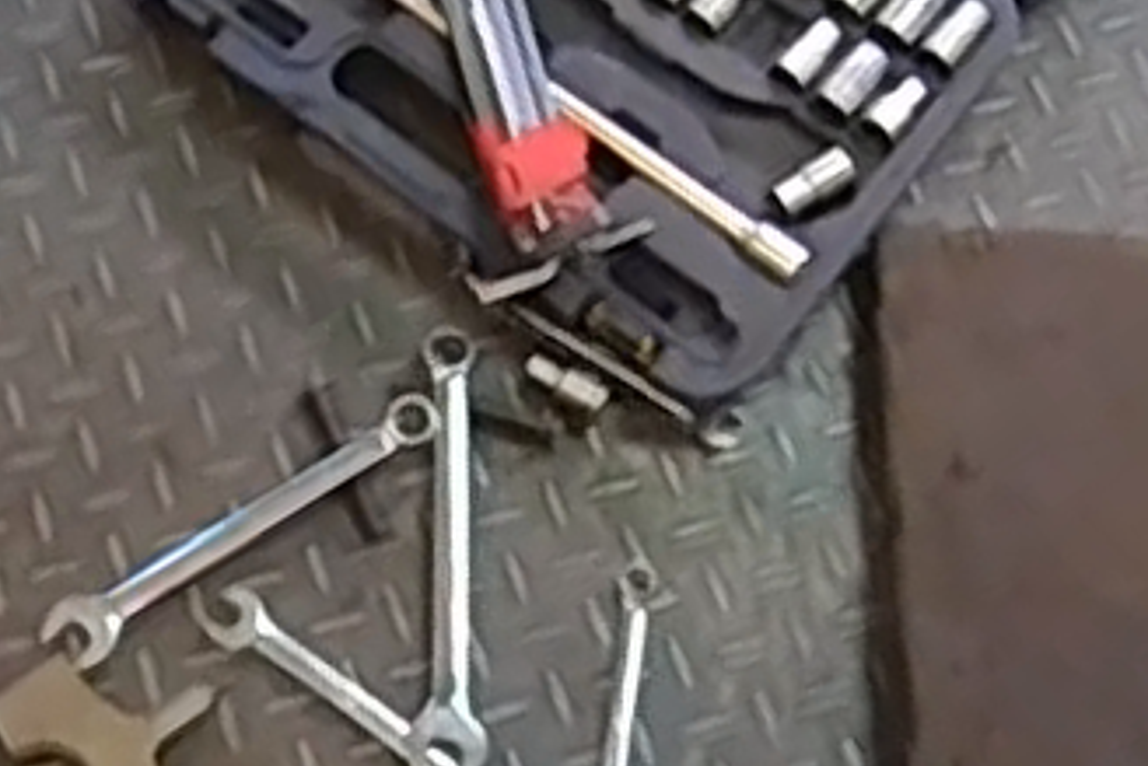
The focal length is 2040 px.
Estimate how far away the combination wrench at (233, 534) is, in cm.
89.3
